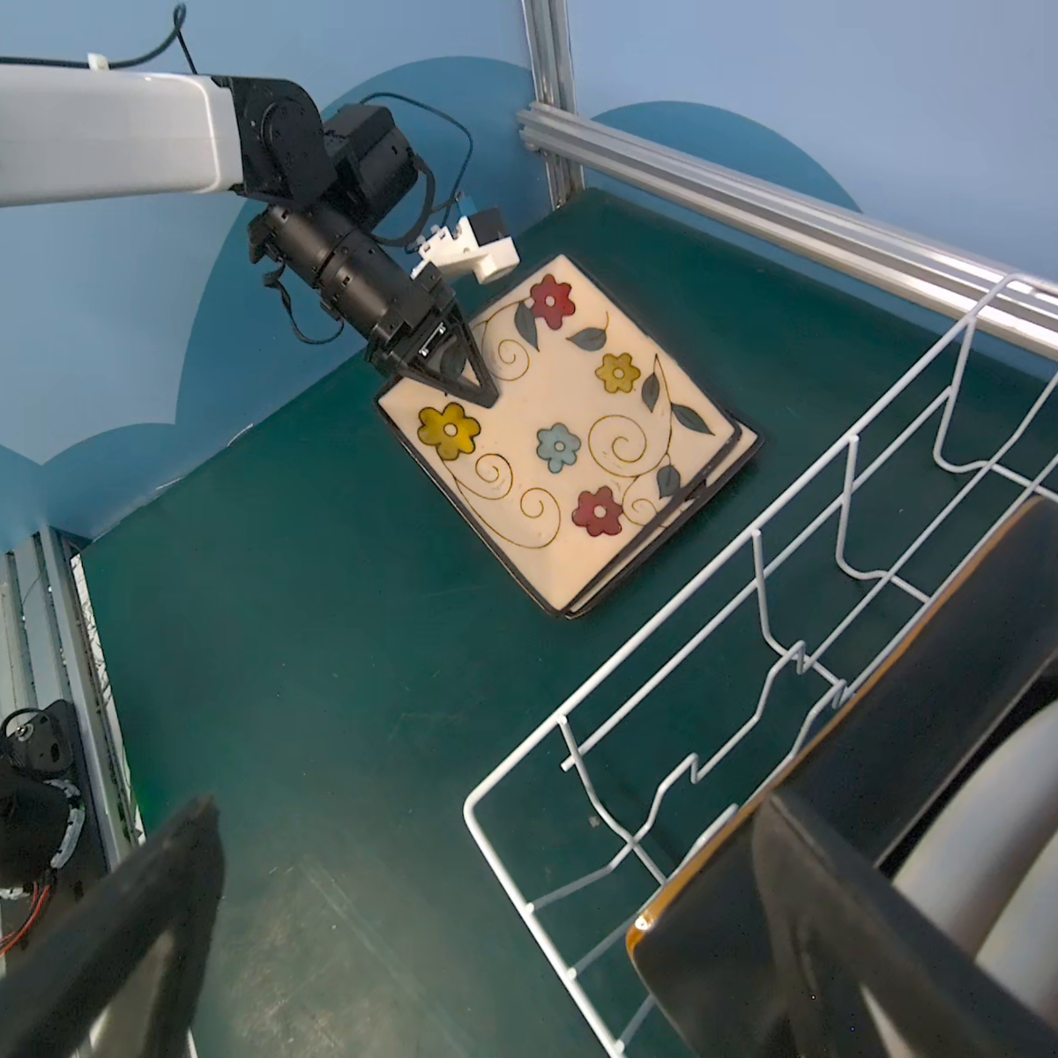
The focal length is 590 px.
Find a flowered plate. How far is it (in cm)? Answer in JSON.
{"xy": [602, 450], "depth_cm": 46.9}
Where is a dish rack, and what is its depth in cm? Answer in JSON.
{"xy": [942, 457], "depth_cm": 43.3}
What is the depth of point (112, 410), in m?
0.624
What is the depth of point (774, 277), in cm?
57.7
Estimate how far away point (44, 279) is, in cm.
52.9
